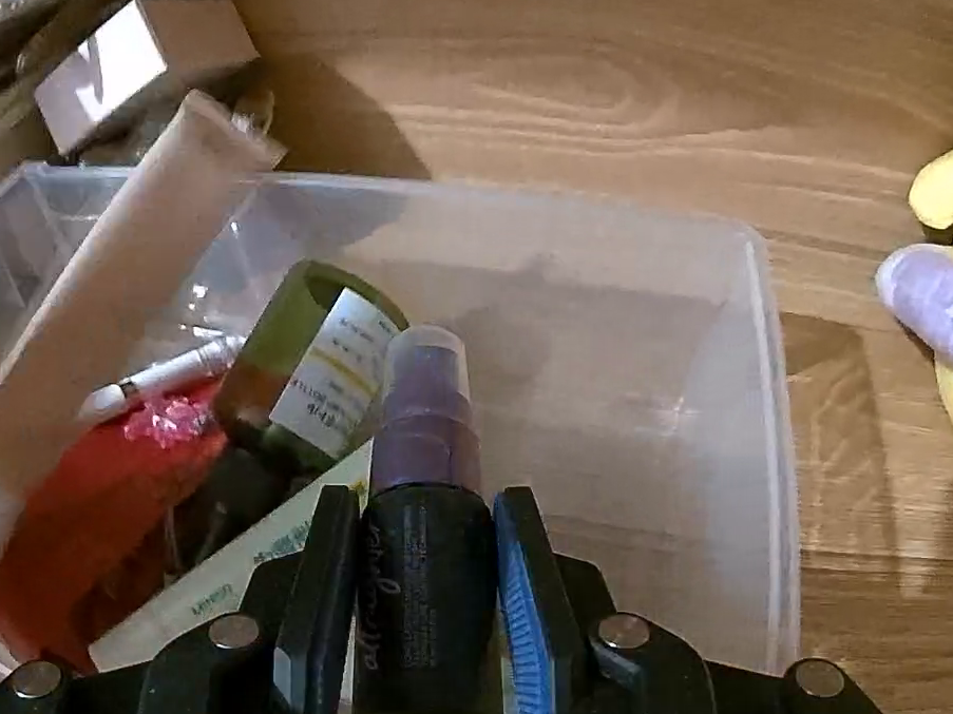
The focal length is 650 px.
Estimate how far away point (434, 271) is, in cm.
19.2
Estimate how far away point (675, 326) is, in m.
0.179
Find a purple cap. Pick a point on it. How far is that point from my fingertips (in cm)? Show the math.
Where the fingertips would meet: pixel (424, 528), depth ~ 12.9 cm
Purple cap: pixel (422, 441), depth ~ 12.7 cm
Forward = object depth - fingertip depth = 12.7 - 12.9 = -0.2 cm
Right of the fingertips ~ 0.0 cm
Down from the fingertips ~ -1.8 cm
Distance = sqrt(forward**2 + right**2 + down**2) = sqrt((-0.2)**2 + 0.0**2 + (-1.8)**2) = 1.8 cm
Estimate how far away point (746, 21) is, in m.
0.205
